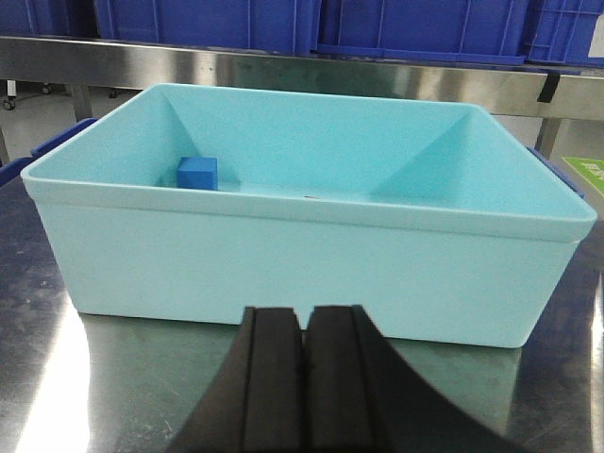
the bin at pixel (302, 255) observed depth - 27.4 cm
nearer of the surface at (322, 345) and the surface at (527, 286) - The surface at (322, 345)
lens-to-surface at (452, 296) distance - 28.4 cm
the surface at (343, 431)-the surface at (186, 206) closer to camera - The surface at (343, 431)
